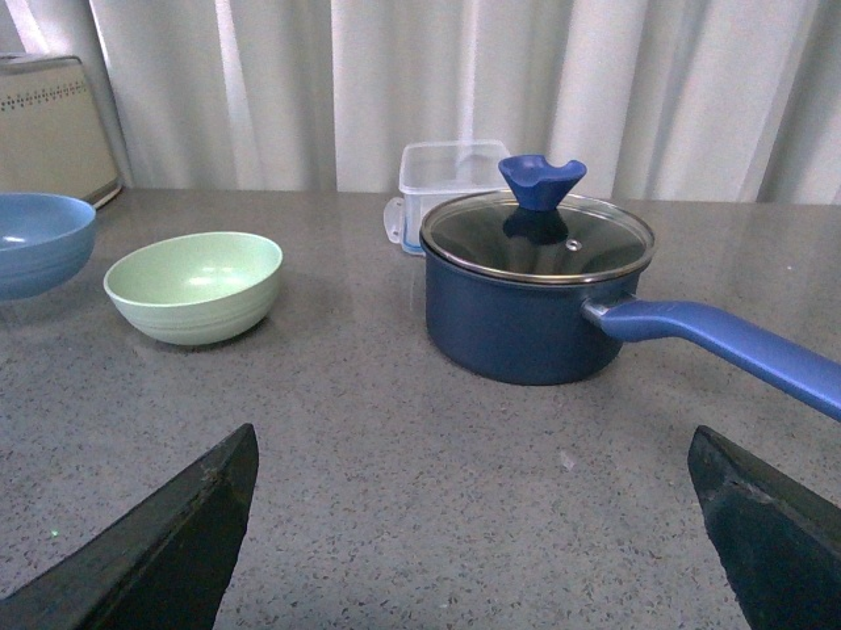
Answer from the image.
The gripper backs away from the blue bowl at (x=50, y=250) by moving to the right.
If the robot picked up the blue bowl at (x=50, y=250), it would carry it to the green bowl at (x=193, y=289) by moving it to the right in the frame.
